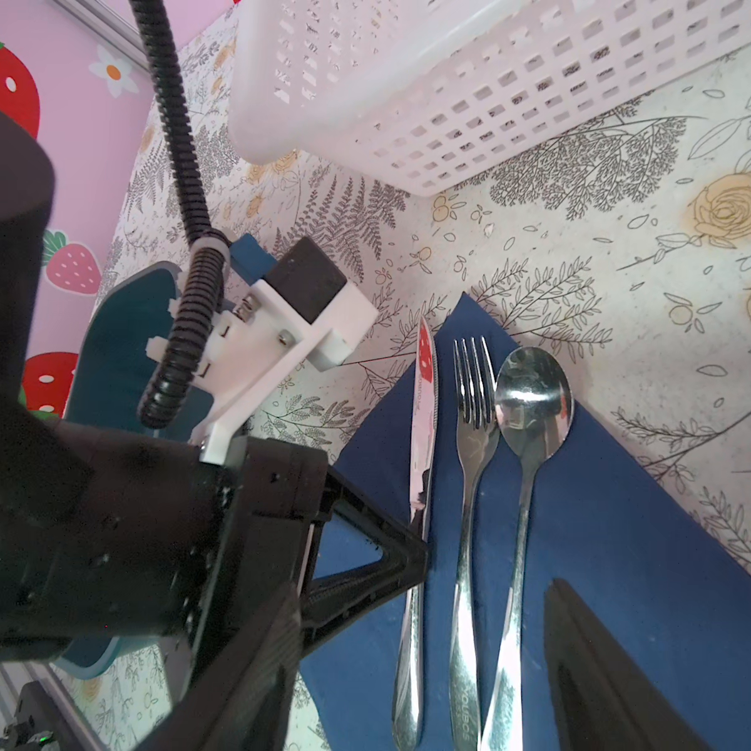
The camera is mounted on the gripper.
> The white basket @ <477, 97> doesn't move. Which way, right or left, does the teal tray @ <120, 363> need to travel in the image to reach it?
right
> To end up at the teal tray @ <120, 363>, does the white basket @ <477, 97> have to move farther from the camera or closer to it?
farther
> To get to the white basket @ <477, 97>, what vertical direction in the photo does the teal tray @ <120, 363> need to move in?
up
